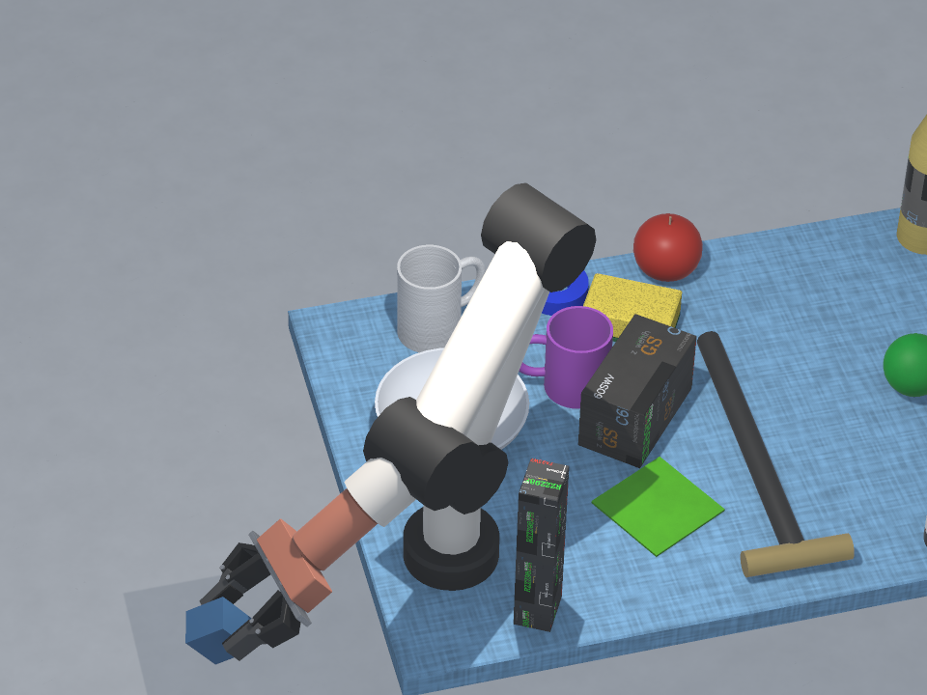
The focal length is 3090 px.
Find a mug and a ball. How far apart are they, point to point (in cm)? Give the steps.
Mug: pixel (572, 352), depth ~ 316.9 cm
Ball: pixel (907, 365), depth ~ 320.1 cm
Gap in the image plane ~ 34.9 cm
Depth gap = 320.1 - 316.9 = 3.2 cm
Total distance = sqrt(gap in the image plane**2 + depth gap**2) = sqrt(34.9**2 + 3.2**2) = 35.0 cm
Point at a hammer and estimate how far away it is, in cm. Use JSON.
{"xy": [766, 480], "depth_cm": 312.5}
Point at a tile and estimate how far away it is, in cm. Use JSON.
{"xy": [658, 506], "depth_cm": 312.7}
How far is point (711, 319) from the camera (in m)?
3.324
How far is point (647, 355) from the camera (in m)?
3.171
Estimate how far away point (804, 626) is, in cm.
421.3
